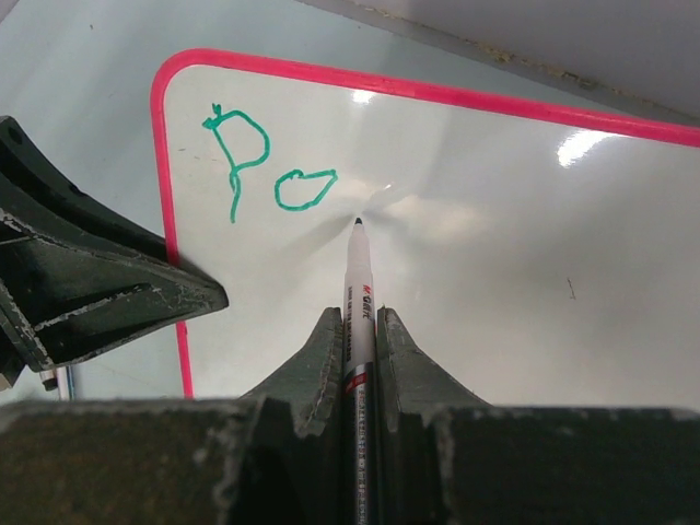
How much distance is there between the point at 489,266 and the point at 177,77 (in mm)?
149

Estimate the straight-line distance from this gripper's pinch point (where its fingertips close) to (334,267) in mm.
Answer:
69

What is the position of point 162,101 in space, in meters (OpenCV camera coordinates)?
(-0.077, -0.066, 0.195)

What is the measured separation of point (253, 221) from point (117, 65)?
38.1 centimetres

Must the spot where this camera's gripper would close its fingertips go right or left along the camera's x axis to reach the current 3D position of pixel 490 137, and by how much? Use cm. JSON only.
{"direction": "right", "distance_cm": 4.9}

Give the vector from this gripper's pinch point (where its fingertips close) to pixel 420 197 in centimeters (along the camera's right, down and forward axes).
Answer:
(2.5, -4.4, 4.2)

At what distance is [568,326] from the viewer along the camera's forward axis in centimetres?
20.1

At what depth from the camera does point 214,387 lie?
0.271m

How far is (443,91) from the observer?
6.77 inches

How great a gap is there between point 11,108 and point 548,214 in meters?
0.531

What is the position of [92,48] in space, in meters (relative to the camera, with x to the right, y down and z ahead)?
(-0.268, -0.223, 0.495)

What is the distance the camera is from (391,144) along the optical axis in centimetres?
18.4

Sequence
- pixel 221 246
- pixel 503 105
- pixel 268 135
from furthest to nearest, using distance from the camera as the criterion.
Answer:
pixel 221 246 > pixel 268 135 > pixel 503 105

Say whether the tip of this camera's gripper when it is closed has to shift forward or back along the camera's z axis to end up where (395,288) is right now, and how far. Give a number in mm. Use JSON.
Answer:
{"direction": "forward", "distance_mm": 63}

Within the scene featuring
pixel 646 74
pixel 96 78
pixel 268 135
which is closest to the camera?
pixel 268 135

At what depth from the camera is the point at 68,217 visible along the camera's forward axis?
21.7cm

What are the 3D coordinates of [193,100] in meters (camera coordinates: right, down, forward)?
(-0.064, -0.066, 0.193)

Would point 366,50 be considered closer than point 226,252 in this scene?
No

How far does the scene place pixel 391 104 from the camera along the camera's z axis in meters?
0.178

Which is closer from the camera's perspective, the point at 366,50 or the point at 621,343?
the point at 621,343

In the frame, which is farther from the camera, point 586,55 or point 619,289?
point 586,55

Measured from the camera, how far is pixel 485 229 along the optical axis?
191 mm

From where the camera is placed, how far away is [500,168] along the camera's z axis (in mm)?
179

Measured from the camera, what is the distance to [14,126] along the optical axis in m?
0.215

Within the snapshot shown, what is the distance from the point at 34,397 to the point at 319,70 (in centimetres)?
37.1

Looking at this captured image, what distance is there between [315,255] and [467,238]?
6.8 centimetres

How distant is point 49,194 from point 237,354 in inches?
4.59
